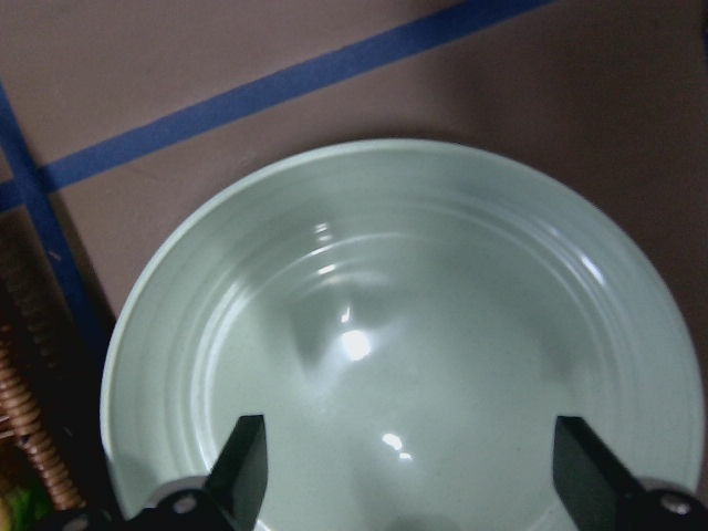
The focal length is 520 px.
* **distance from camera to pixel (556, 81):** 16.7 cm
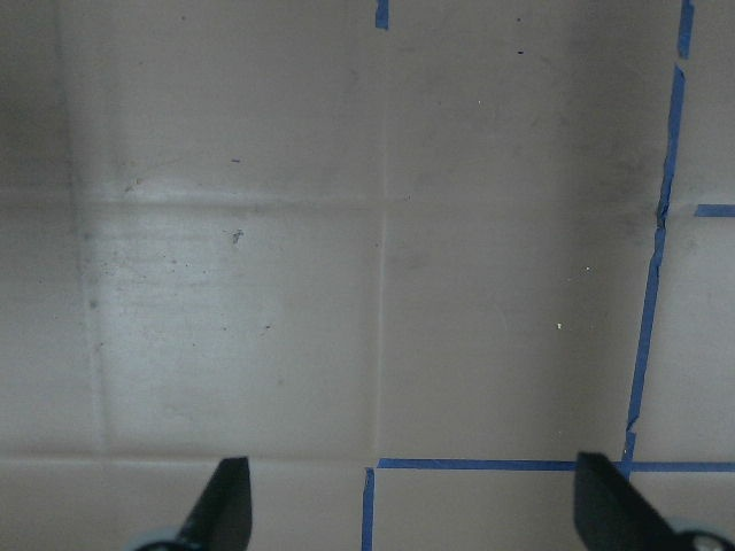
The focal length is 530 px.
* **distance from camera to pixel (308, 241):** 44.4 cm
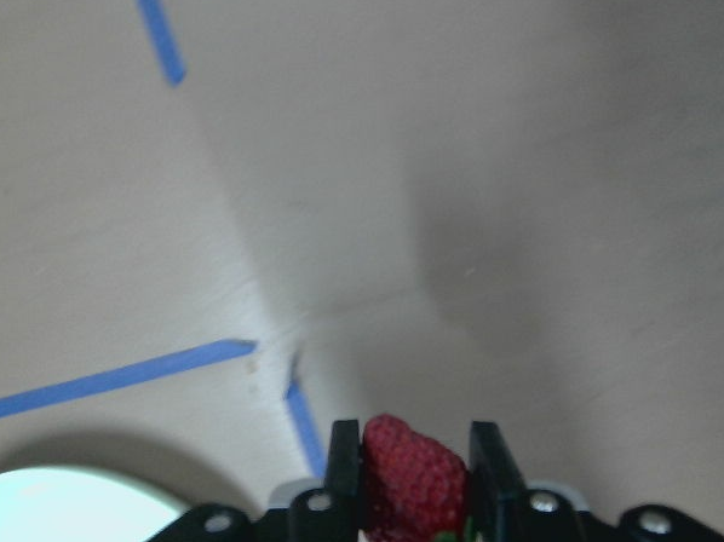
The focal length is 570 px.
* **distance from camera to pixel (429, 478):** 13.1 cm
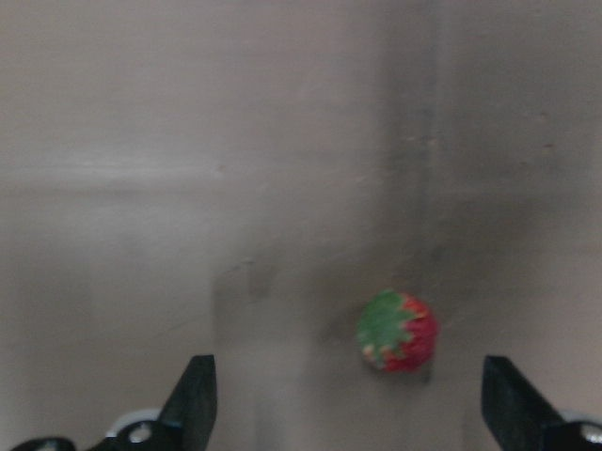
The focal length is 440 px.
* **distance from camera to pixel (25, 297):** 18.3 cm
